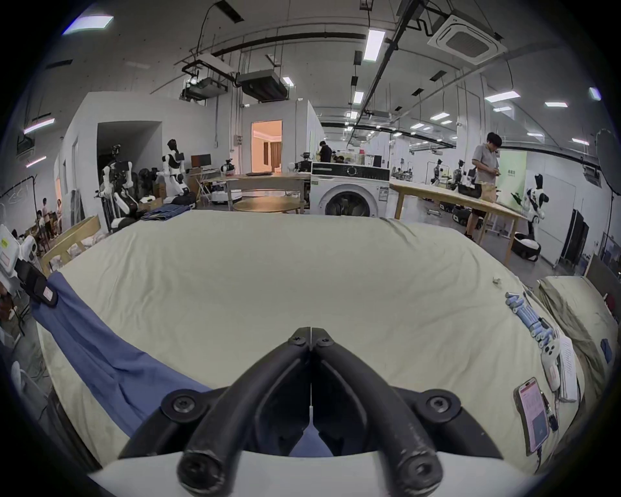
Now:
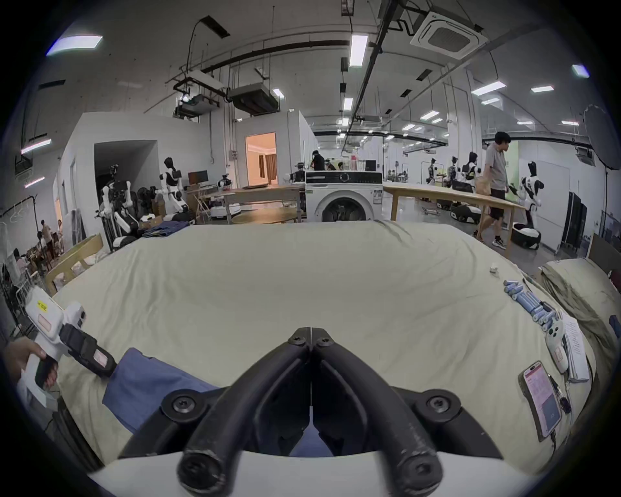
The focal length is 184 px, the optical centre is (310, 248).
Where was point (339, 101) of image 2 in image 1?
[349, 94]
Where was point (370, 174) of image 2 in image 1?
[378, 170]
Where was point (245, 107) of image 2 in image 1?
[254, 93]
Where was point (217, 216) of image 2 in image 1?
[218, 201]
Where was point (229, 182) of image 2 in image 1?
[232, 168]
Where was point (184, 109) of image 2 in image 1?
[192, 92]
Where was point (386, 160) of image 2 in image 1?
[391, 156]
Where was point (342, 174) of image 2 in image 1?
[350, 168]
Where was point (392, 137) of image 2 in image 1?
[400, 134]
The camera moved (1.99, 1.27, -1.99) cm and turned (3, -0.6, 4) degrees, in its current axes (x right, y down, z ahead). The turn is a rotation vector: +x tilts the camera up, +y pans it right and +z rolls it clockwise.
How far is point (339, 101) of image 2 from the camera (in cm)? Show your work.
Match in image 1: (349, 94)
Lens distortion: too large to triangulate
Estimated depth: about 635.7 cm
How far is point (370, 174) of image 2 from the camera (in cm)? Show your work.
Match in image 1: (378, 170)
Lens distortion: too large to triangulate
Estimated depth: about 123.6 cm
